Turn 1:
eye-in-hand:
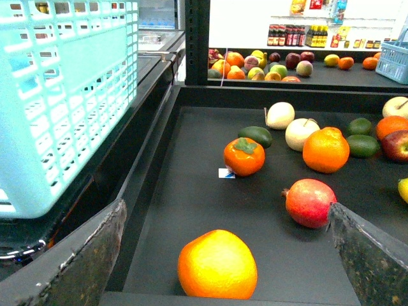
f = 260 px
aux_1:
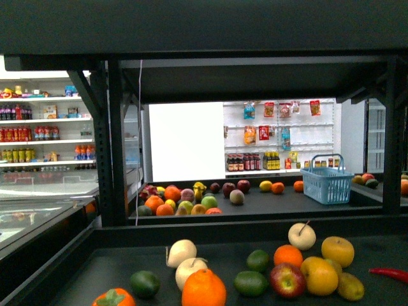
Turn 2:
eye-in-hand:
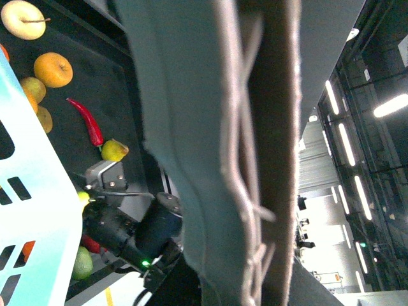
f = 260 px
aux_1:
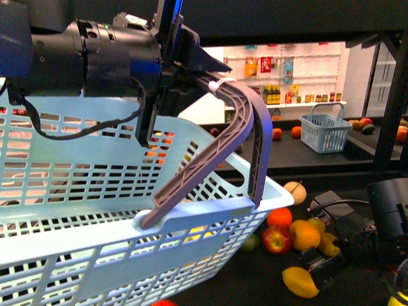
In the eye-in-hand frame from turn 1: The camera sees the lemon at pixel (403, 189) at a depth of 500 mm.
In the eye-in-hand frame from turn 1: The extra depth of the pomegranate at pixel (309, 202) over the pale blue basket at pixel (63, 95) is 177 mm.
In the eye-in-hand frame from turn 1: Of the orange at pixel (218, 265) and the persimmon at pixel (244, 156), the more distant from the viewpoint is the persimmon.
